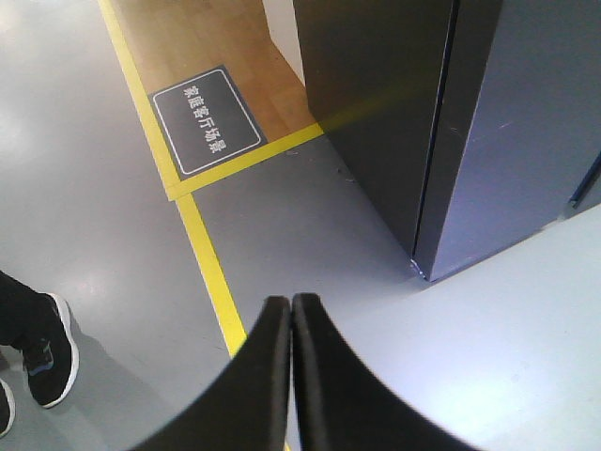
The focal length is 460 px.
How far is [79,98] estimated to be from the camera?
168.5cm

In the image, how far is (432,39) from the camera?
61.8 centimetres

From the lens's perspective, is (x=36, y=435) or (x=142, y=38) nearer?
(x=36, y=435)

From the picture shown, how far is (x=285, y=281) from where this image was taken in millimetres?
1191

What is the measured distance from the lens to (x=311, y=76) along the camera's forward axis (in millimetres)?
1242

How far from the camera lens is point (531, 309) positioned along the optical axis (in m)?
1.052

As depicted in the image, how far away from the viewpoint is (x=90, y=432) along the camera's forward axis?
1094mm

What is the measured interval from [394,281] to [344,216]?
223 mm

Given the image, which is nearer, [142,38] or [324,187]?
[324,187]

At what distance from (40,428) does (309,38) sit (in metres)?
1.140

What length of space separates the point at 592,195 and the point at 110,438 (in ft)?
4.111

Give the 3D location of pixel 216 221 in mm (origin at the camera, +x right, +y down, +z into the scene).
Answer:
(-203, 41, 1319)

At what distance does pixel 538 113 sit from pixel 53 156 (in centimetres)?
144.8

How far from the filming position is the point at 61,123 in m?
1.635

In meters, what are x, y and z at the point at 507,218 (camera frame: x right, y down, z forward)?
(0.457, 0.023, 0.963)

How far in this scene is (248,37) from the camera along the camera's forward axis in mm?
1695

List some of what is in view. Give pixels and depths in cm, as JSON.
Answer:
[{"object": "dark rectangular floor sign", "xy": [207, 119], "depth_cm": 152.6}, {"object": "tall dark grey side-by-side fridge", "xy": [489, 121], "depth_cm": 65.2}]
